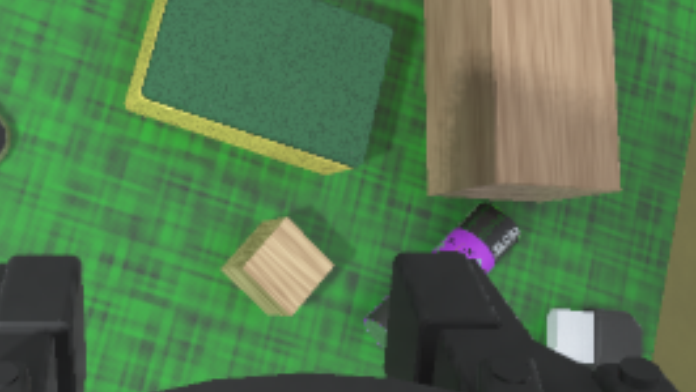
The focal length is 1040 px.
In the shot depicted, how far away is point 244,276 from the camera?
1.265 ft

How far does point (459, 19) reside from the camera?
16.66 inches

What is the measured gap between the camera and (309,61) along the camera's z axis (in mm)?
389

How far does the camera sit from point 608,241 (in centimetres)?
47.7

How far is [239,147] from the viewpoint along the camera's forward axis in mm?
409

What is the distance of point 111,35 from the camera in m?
0.391
